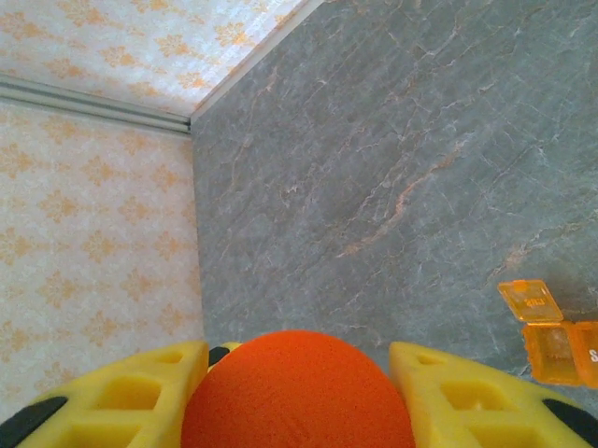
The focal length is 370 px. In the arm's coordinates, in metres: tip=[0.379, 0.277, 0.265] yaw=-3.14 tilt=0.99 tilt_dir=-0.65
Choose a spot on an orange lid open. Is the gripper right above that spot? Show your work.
Orange lid open: pixel (530, 301)
Spot straight below the gripper: (304, 358)
Error right in the picture: about -0.018 m, after correcting for the viewing angle (in raw pixels, the point is right of the landing spot)
Error up in the picture: about -0.007 m, after correcting for the viewing angle (in raw pixels, the point is above the landing spot)
Picture right, in the arm's axes = (cos(yaw), sin(yaw)) = (cos(-3.14), sin(-3.14)) = (-1.000, -0.002)
Picture up, in the arm's axes = (-sin(yaw), cos(yaw)) = (0.002, -1.000)
Move = error right * picture right + error up * picture up = -0.018 * (-1.000, -0.002) + (-0.007) * (0.002, -1.000) = (0.018, 0.007) m
New position = tip + move = (0.379, 0.277) + (0.018, 0.007) = (0.397, 0.284) m
Length of the move = sqrt(0.018^2 + 0.007^2) = 0.019 m
Lined up (within 0.02 m)? 0.019 < 0.02, so yes
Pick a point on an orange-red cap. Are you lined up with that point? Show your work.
Orange-red cap: pixel (297, 393)
Spot straight below the gripper: (304, 358)
Error right in the picture: about 0.010 m
Error up in the picture: about -0.004 m
Picture right, in the arm's axes = (cos(yaw), sin(yaw)) = (cos(-3.14), sin(-3.14)) = (-1.000, -0.002)
Picture up, in the arm's axes = (-sin(yaw), cos(yaw)) = (0.002, -1.000)
Move = error right * picture right + error up * picture up = 0.010 * (-1.000, -0.002) + (-0.004) * (0.002, -1.000) = (-0.010, 0.004) m
New position = tip + move = (0.379, 0.277) + (-0.010, 0.004) = (0.369, 0.281) m
Length of the move = sqrt((-0.010)^2 + 0.004^2) = 0.011 m
Lined up (within 0.02 m)? 0.011 < 0.02, so yes
